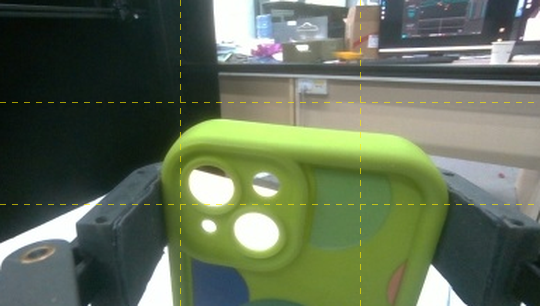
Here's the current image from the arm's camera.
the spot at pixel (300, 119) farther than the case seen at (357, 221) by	1.72 metres
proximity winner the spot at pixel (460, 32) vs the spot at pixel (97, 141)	the spot at pixel (97, 141)
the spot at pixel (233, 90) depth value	1.97 metres
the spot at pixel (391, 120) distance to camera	1.56 metres
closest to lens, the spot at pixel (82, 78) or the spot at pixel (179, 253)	the spot at pixel (179, 253)
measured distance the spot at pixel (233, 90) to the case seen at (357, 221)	1.95 metres
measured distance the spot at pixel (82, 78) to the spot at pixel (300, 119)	1.11 metres
